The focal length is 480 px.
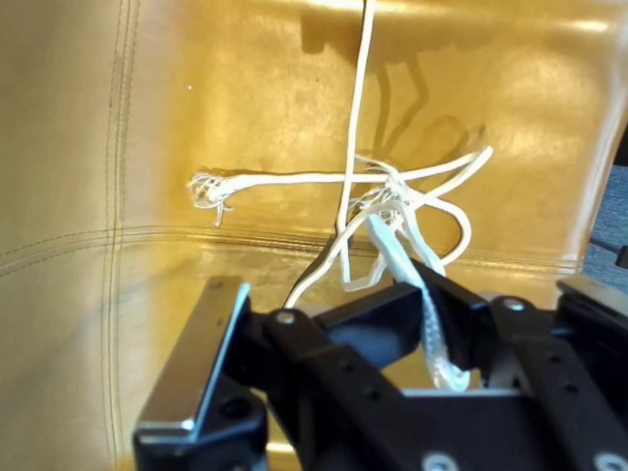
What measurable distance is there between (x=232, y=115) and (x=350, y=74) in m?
0.096

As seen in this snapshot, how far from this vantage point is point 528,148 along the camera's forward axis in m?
0.384

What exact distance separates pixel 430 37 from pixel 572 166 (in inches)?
6.21

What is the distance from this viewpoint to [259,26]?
35.4cm

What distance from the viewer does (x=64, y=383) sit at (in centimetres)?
35.9

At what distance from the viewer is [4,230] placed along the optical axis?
28.6 centimetres

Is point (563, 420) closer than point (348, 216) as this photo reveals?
Yes

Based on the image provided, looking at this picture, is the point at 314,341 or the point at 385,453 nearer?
the point at 385,453

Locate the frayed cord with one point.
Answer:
(294,178)

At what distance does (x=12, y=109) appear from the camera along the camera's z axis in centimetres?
26.9

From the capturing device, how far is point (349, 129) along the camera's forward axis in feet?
1.241

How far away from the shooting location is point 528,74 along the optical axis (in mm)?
365

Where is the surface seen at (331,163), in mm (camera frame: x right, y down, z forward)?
(14, -58, 386)

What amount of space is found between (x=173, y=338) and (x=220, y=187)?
13.5 centimetres

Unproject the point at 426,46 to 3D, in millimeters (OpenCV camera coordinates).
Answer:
(85, -143, 360)

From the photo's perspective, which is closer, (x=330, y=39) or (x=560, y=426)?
(x=560, y=426)

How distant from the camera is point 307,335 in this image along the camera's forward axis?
0.113m

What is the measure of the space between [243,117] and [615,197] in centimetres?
116.5
